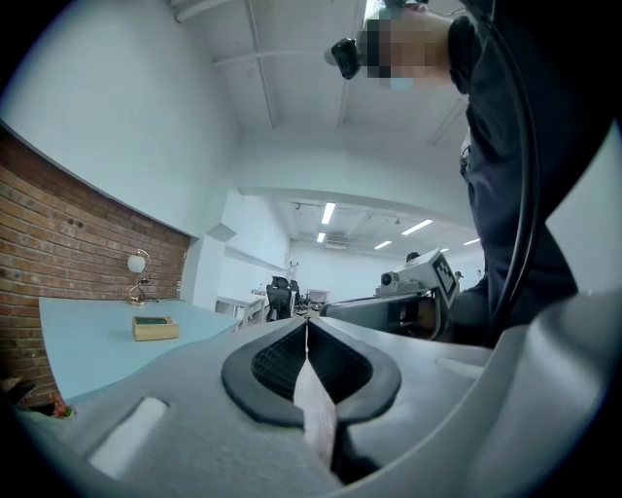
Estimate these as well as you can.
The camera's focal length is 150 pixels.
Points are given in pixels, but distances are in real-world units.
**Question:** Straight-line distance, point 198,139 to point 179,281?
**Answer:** Around 144 centimetres.

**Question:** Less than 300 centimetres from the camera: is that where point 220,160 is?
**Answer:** yep

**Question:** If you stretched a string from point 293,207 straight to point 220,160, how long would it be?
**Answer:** Roughly 235 centimetres in a straight line.

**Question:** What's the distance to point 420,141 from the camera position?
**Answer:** 165 centimetres from the camera.

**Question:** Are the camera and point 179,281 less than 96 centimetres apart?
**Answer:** nope

